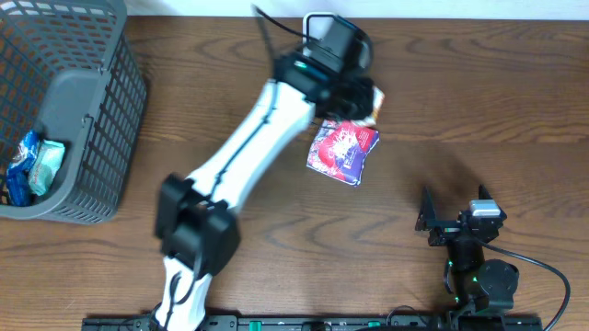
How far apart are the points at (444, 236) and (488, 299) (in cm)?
13.2
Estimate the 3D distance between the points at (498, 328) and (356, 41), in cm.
47.7
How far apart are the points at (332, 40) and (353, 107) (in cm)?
13.9
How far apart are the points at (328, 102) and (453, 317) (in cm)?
39.1
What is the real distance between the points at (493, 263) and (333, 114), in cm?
33.2
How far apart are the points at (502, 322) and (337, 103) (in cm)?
42.2
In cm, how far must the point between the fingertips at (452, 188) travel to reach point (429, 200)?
6.4
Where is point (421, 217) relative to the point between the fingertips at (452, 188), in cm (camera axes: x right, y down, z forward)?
-5.9, 5.3, -0.7
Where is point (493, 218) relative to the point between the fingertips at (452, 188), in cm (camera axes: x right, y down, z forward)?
5.2, 4.9, -4.9
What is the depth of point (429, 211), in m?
0.715
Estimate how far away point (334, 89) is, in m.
0.572
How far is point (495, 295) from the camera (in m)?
0.585
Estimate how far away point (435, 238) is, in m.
0.708
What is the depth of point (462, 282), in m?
0.672
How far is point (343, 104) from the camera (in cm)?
66.1
